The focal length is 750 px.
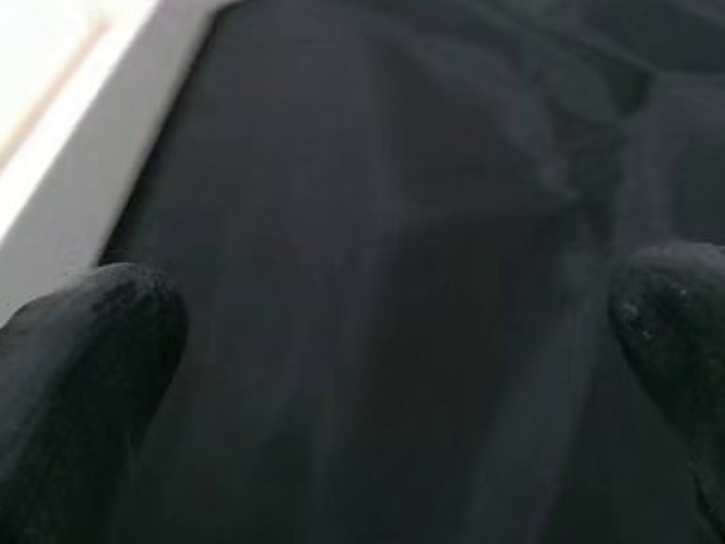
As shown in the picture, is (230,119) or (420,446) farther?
(230,119)

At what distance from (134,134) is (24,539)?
189 millimetres

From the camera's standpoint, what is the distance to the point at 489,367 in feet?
0.571

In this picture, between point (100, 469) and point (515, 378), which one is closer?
point (100, 469)

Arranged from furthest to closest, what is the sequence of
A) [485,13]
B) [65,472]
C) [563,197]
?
[485,13] → [563,197] → [65,472]

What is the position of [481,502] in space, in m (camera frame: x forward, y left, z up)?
(0.149, -0.023, -0.044)

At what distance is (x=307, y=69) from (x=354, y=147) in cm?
6.2

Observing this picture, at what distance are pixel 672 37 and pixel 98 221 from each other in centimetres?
22.2

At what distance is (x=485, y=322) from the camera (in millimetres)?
184

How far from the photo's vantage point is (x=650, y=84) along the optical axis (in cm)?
26.3

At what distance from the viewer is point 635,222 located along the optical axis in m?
0.208

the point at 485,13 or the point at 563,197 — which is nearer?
the point at 563,197

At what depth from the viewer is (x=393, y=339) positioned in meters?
0.180

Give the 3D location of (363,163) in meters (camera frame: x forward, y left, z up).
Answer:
(0.236, 0.000, 0.035)

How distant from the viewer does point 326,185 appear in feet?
0.752

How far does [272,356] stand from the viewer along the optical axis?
17.8 centimetres

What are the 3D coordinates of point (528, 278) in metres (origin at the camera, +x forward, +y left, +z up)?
(0.195, -0.042, -0.001)

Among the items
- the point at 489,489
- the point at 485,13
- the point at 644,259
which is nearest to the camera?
the point at 644,259

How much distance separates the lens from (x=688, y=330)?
87mm

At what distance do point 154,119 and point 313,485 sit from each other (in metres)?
0.151

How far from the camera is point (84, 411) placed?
0.237 feet

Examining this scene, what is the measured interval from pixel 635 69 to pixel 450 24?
7.9 cm
